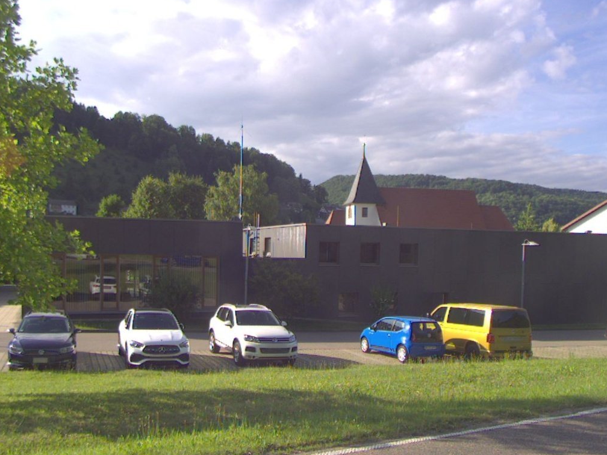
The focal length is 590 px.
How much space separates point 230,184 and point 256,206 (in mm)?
4102

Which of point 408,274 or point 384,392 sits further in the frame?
point 408,274

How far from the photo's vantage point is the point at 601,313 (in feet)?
134

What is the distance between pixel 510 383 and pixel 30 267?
26.2 ft

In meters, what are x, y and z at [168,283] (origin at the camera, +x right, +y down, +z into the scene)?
(-6.57, 2.56, 28.09)

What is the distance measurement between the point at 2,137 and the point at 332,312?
2538 centimetres

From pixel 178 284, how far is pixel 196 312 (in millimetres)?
3088

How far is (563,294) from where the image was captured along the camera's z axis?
1567 inches

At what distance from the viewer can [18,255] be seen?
8.12 m

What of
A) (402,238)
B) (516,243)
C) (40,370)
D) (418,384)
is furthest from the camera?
(516,243)

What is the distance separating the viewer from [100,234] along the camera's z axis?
28.5 meters

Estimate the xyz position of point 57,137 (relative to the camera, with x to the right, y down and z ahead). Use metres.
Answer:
(-4.12, -1.45, 9.75)

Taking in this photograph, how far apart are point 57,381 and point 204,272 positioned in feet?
63.8

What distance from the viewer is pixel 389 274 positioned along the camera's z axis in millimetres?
34770

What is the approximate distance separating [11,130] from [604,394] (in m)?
9.79

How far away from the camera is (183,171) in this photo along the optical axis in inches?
3090

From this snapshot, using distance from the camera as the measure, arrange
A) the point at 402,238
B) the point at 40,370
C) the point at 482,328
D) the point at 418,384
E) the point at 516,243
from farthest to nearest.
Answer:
the point at 516,243 → the point at 402,238 → the point at 482,328 → the point at 40,370 → the point at 418,384

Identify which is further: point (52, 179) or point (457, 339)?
point (457, 339)

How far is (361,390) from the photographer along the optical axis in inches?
372

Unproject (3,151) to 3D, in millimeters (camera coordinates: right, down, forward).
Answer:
(-4694, -1154, 9018)

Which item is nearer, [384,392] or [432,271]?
[384,392]

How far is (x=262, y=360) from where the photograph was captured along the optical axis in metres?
18.6

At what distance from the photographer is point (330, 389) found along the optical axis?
9793 mm
